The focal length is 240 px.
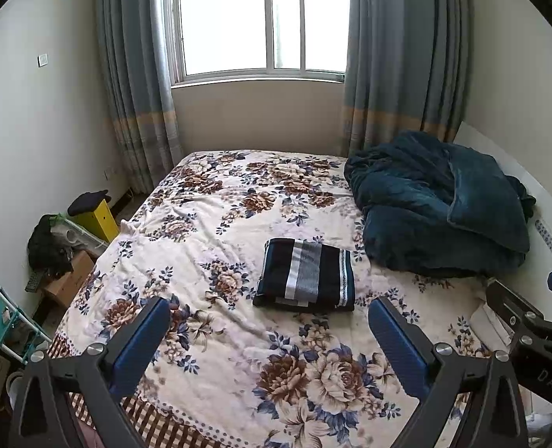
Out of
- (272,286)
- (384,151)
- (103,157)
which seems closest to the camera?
(272,286)

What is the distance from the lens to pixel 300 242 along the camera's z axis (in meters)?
1.10

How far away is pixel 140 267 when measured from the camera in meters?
1.02

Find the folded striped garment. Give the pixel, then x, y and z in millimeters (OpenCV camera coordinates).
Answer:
(306, 274), at (127, 205, 965)

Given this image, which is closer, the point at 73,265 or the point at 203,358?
the point at 203,358

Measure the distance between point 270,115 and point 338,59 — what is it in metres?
0.85

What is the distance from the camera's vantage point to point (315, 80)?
1.72 meters

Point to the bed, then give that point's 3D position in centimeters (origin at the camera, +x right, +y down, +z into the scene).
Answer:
(203, 424), at (-20.5, 58.9, 49.6)

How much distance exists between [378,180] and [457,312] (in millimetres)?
800

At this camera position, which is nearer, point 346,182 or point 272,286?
point 272,286

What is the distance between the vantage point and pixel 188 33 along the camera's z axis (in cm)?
172.5

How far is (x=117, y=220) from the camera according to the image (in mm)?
2234

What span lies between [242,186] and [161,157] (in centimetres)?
121.1

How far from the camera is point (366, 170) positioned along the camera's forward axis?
134.9 cm

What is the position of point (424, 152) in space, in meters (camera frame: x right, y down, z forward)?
(0.834, -0.398, 1.111)

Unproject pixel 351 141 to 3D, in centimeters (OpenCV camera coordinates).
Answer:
(65.9, -71.6, 193.3)

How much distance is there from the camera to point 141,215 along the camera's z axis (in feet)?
4.52

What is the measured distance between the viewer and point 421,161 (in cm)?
109.8

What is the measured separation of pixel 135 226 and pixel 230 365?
1.03m
